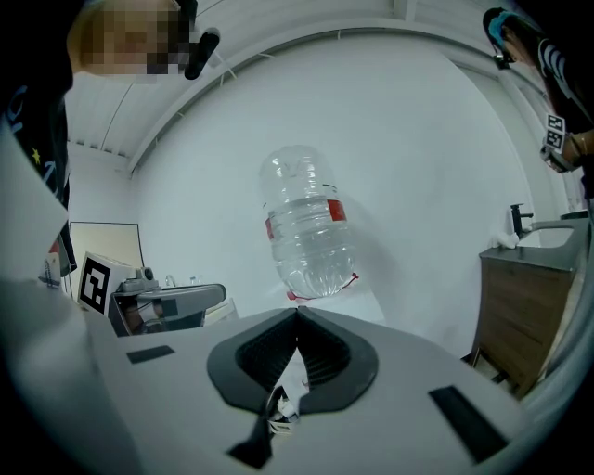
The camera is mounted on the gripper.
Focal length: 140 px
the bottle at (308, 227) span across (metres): 0.21
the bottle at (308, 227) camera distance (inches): 13
